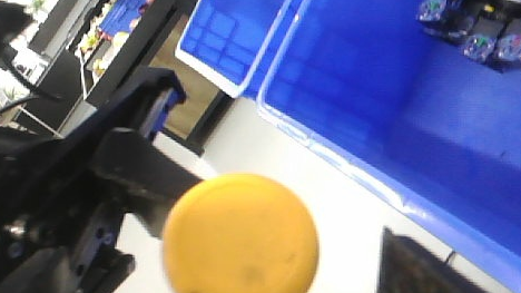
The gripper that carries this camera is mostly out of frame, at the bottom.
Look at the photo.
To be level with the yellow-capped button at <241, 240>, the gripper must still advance 1.7 cm.
